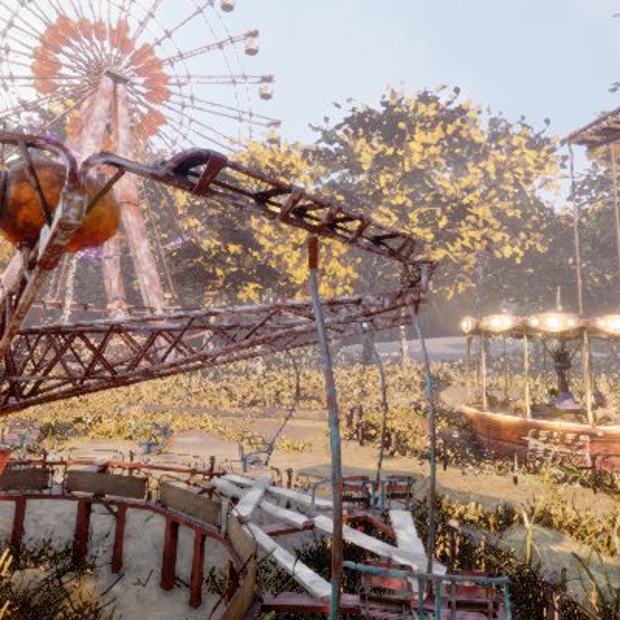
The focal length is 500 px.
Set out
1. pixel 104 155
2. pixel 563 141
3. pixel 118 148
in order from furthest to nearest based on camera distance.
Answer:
pixel 563 141
pixel 118 148
pixel 104 155

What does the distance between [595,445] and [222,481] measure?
14028mm

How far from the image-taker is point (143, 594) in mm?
8151

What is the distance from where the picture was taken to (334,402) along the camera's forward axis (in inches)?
82.2

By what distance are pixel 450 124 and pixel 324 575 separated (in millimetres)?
50690

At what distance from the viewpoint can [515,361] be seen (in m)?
77.3

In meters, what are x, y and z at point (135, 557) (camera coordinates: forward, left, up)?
(9.21, 3.13, -4.33)

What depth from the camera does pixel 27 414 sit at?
20.4 m

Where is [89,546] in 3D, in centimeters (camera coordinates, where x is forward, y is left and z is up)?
(919, 398, -416)

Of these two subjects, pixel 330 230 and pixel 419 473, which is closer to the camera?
pixel 330 230

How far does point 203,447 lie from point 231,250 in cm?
1983

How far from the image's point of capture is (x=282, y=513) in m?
8.27

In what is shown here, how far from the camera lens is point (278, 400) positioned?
119 feet

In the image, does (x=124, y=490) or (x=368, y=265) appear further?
(x=368, y=265)

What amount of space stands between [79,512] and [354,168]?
45690 millimetres

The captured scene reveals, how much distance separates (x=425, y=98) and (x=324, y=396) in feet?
106

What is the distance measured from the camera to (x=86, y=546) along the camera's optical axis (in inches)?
340

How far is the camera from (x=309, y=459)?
16.7 meters

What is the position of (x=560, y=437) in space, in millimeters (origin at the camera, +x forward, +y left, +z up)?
(18447, -8701, -4334)

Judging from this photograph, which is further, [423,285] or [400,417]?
[400,417]

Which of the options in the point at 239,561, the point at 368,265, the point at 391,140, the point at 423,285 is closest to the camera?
the point at 423,285

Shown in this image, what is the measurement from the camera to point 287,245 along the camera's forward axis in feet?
113

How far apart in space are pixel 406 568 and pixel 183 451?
44.5 feet
